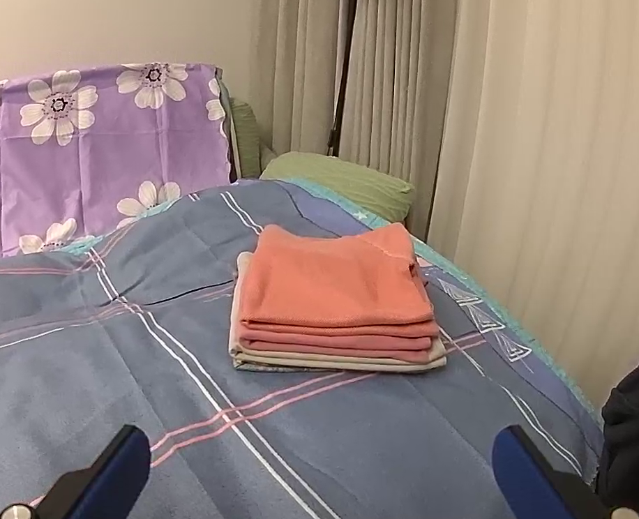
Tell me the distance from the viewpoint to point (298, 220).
87.9 centimeters
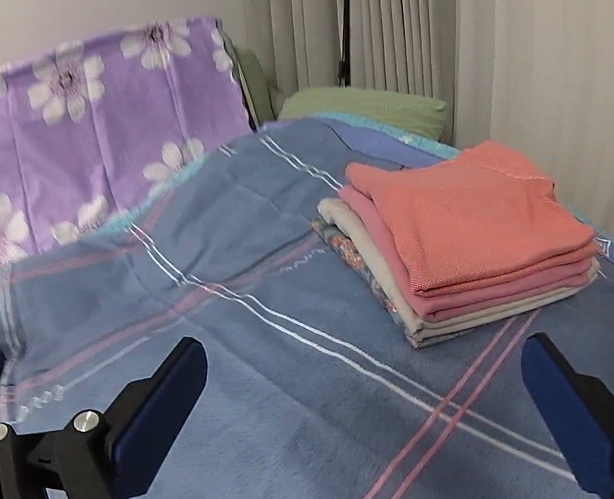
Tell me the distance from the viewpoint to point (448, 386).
25.5 centimeters
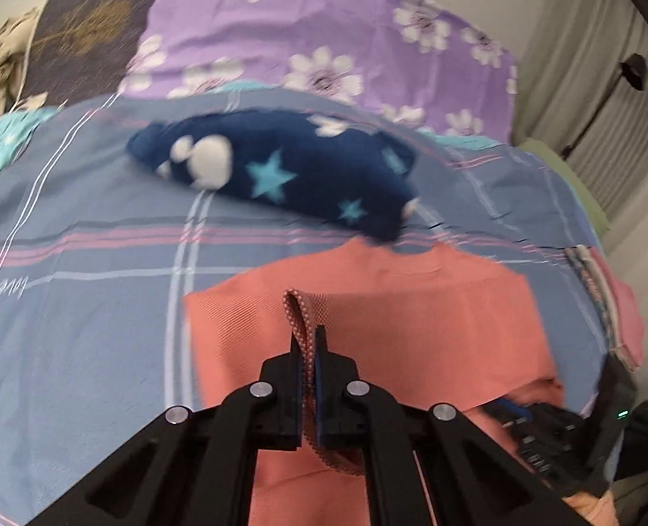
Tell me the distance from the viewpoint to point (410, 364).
21.0 centimeters
